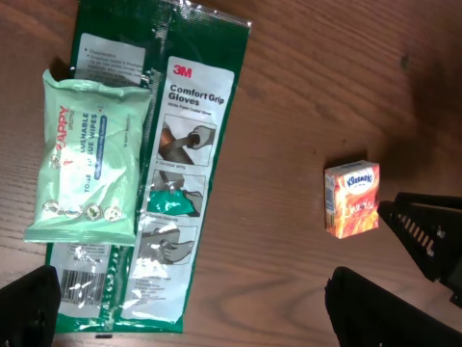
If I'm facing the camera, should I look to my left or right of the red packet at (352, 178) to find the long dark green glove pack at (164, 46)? Right.
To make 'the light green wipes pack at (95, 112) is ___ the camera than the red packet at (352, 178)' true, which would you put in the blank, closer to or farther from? Closer to.
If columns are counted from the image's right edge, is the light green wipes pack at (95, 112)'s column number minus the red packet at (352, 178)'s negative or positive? Positive.
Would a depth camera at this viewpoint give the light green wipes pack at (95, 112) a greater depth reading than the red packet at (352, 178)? No.
